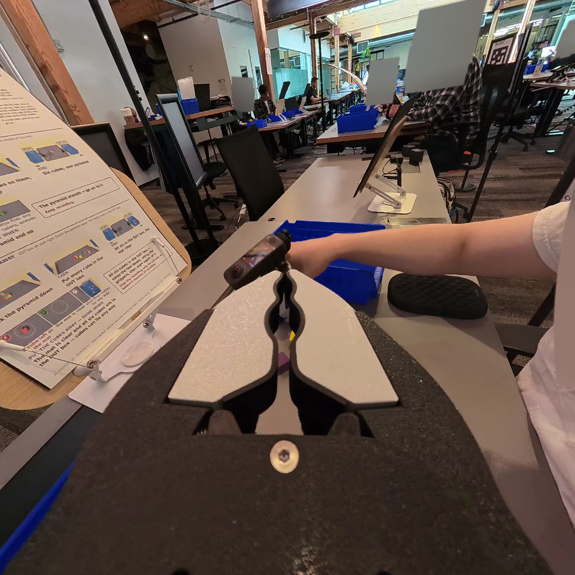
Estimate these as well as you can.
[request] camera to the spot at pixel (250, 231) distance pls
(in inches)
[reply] Approximately 37 in
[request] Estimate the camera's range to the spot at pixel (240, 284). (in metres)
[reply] Approximately 0.38 m
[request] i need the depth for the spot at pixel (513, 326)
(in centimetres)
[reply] Approximately 57 cm
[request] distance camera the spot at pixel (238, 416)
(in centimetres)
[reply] Approximately 7 cm
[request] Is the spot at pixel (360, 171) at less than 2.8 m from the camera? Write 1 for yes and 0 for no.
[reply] 1
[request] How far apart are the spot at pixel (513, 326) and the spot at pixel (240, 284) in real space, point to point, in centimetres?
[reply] Approximately 65 cm
